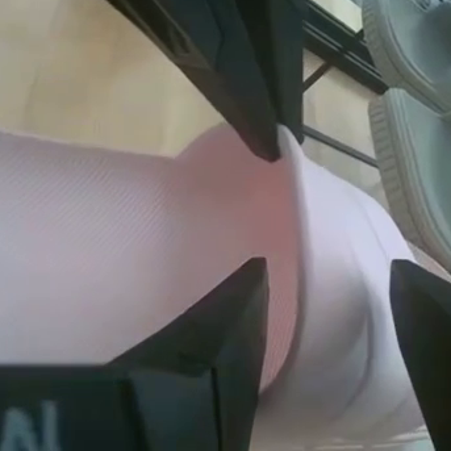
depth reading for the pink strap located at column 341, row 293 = 11 cm
